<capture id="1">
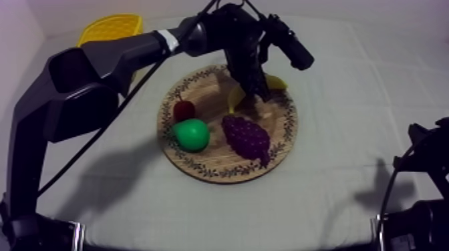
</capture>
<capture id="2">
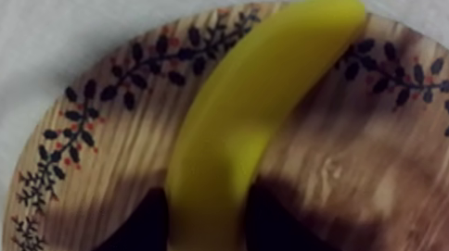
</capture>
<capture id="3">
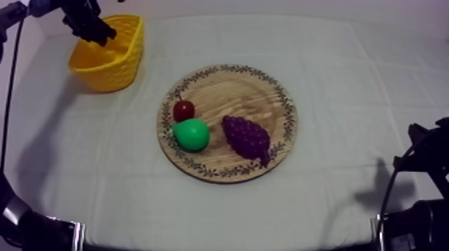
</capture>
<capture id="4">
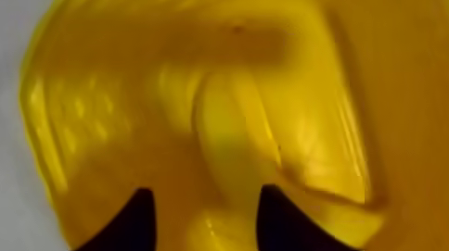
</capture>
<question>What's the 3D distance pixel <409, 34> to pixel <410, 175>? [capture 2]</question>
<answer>0.066 m.</answer>
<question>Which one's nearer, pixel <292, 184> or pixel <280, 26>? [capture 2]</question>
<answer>Pixel <280, 26>.</answer>
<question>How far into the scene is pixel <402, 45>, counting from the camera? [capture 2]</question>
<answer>0.143 m.</answer>
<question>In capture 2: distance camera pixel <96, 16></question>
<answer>0.162 m.</answer>
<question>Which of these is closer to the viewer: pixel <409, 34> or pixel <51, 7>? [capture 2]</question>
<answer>Pixel <409, 34>.</answer>
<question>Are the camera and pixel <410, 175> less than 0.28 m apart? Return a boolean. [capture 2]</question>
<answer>True</answer>
